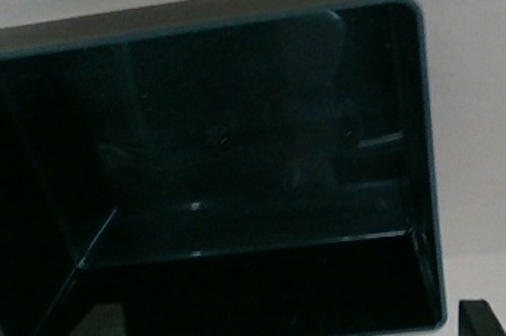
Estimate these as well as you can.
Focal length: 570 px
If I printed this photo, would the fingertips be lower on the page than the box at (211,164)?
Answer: yes
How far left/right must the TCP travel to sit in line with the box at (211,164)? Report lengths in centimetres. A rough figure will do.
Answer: left: 8
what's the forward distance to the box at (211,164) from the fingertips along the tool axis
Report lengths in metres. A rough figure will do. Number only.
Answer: 0.28
